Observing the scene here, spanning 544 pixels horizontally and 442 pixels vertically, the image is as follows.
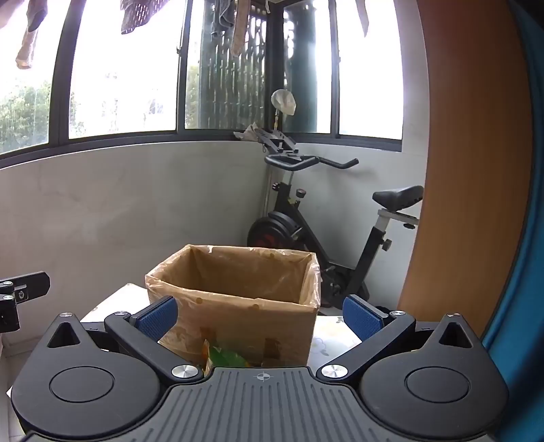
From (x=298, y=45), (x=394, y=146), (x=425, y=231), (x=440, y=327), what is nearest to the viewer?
(x=440, y=327)

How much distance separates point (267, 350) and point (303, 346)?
6.1cm

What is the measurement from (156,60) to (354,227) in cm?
158.1

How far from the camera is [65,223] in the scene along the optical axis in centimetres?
98.5

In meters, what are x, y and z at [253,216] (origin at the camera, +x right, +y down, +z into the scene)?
(-0.052, -0.155, 1.825)

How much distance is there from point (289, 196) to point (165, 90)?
1.002 m

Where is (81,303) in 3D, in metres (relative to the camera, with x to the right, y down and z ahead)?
(-0.993, 0.364, 1.122)

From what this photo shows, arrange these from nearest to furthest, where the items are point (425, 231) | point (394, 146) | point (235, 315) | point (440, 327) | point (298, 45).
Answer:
point (440, 327), point (235, 315), point (425, 231), point (394, 146), point (298, 45)

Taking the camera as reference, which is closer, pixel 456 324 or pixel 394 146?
pixel 456 324

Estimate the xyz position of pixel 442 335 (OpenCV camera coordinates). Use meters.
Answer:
(0.061, 0.033, 0.065)

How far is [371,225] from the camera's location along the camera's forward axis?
1.345 m

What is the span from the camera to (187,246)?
597 mm

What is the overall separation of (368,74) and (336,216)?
954 mm

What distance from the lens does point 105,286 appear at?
3.973 feet

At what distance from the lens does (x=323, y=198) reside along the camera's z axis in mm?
1567

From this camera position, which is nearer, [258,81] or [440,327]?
[440,327]

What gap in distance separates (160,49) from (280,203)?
123.5 cm

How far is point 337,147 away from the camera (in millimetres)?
1400

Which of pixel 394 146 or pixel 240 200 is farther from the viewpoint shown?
pixel 240 200

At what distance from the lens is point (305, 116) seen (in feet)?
5.579

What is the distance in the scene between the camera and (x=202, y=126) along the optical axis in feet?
5.109

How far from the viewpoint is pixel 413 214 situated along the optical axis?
102.7 cm

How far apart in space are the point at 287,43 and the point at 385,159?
1324mm
